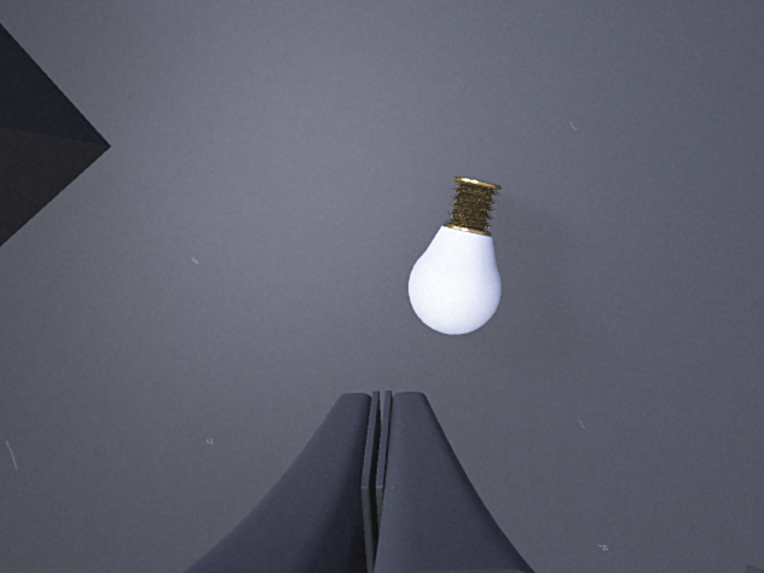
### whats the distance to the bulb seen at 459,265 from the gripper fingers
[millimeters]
82 millimeters

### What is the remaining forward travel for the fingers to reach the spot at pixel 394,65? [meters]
0.121 meters

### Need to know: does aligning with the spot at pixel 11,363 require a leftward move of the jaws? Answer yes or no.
yes

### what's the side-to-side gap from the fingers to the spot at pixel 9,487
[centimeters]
left 11.8 centimeters

